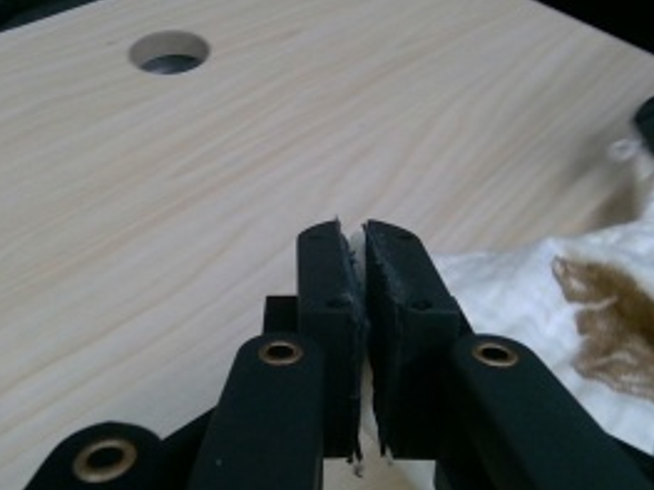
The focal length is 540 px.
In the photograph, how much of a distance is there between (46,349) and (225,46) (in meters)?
0.218

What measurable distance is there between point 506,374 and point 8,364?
19.1cm

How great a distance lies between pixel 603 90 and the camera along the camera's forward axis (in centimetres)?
33.9

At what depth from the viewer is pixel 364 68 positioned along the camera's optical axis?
33.2 cm

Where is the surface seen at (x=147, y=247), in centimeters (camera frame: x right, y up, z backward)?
(-7.9, -0.1, -23.4)

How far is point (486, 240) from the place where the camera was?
10.02 inches

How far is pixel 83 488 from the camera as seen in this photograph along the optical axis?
0.053 m

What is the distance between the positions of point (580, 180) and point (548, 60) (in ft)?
0.365

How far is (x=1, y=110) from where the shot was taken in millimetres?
280

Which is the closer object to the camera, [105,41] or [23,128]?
[23,128]

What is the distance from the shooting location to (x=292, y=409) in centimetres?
6.3

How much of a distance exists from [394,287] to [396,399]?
0.017m

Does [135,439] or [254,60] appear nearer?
[135,439]

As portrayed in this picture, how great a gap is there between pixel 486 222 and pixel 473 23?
0.187 metres

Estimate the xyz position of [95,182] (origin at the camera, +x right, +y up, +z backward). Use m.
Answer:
(-0.112, 0.030, -0.255)

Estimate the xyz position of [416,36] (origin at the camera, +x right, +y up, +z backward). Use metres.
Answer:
(0.060, 0.140, -0.360)

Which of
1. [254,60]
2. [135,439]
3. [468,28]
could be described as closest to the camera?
[135,439]

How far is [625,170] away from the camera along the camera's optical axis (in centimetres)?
29.4

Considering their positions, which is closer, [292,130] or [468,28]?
[292,130]

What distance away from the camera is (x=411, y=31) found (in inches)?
14.35

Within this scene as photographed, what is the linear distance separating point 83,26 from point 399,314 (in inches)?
13.44

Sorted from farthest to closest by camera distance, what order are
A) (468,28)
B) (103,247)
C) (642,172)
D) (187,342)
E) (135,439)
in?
(468,28), (642,172), (103,247), (187,342), (135,439)

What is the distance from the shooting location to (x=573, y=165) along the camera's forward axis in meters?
0.293
